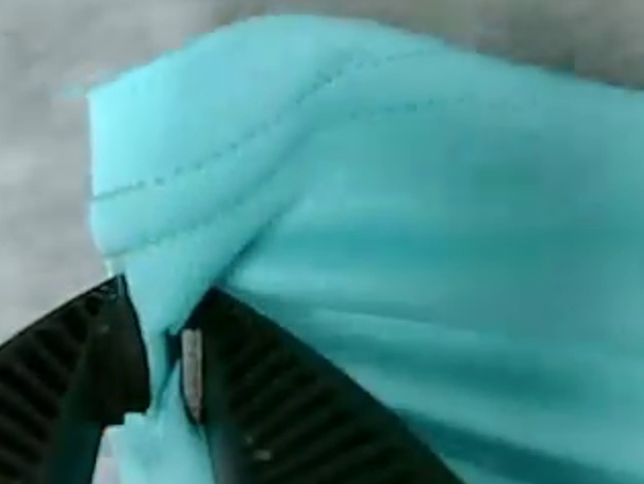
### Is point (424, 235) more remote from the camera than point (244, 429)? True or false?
true

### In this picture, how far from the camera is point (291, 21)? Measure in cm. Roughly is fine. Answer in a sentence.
As far as I can tell, point (291, 21) is 13 centimetres from the camera.

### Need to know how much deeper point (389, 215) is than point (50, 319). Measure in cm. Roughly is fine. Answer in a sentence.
With point (50, 319) set to zero depth, point (389, 215) sits at 2 centimetres.

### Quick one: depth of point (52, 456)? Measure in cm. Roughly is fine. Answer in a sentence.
Point (52, 456) has a depth from the camera of 9 centimetres.

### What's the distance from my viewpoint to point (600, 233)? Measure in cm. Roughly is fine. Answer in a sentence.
From where the picture was taken, point (600, 233) is about 14 centimetres away.

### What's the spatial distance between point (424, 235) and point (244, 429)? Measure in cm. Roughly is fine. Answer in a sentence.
Going straight from point (424, 235) to point (244, 429) covers 5 centimetres.

